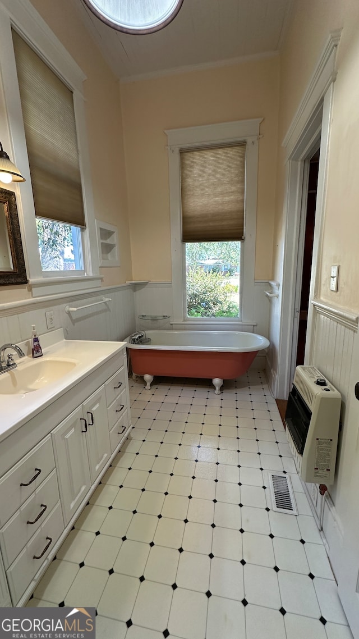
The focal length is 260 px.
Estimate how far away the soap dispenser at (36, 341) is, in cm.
159.8
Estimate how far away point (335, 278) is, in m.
1.25
